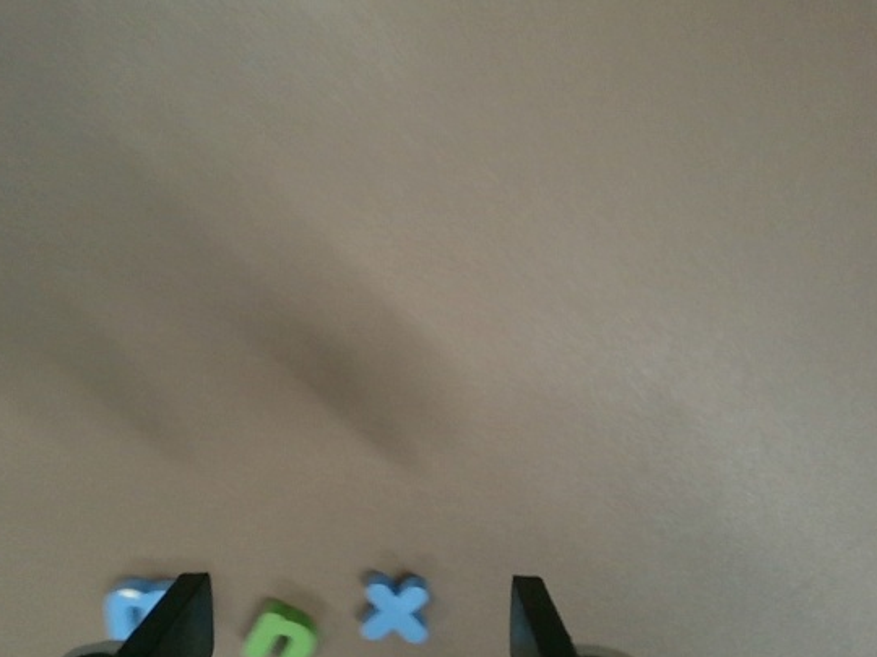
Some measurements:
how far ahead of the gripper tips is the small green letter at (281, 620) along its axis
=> 6.9 cm
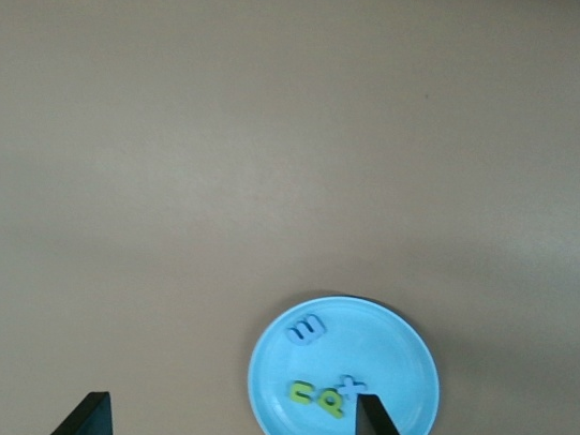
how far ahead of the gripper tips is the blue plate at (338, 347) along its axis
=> 29.2 cm
